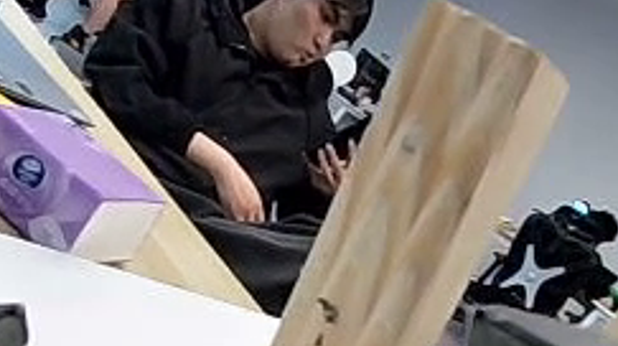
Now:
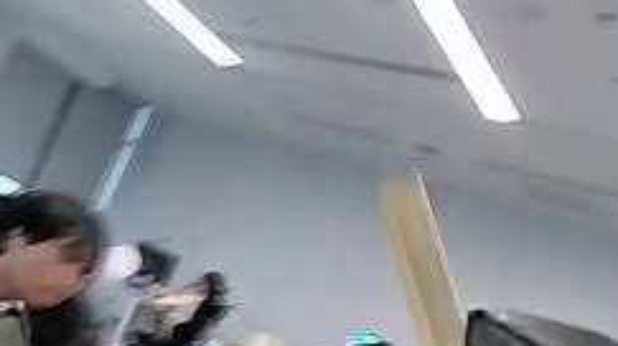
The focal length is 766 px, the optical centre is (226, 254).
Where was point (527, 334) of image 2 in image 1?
on the gripper
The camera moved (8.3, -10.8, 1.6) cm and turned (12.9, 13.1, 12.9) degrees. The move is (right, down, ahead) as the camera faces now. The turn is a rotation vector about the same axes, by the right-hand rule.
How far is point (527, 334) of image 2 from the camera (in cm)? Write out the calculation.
Same point in image 1: it moves with the camera, so can't triangulate
Depth ≈ 8.0 cm
